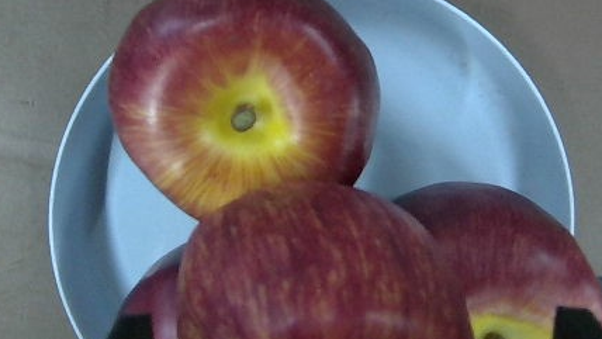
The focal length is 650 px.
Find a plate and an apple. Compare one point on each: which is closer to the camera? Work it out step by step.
Plate: at (464, 117), depth ≈ 23.8 cm
Apple: at (244, 86), depth ≈ 16.8 cm
Depths: 16.8 < 23.8
Closer to the camera: apple
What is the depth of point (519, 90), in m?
0.22
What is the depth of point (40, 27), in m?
0.24
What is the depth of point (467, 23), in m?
0.22
